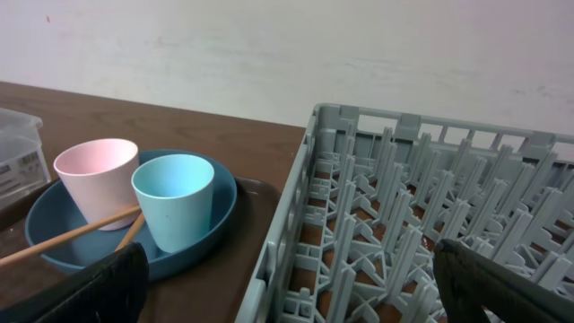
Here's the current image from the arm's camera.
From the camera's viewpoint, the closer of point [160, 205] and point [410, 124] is point [160, 205].
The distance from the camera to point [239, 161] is 486 mm.
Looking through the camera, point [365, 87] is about 548 mm away.
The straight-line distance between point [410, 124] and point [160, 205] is 364 mm.
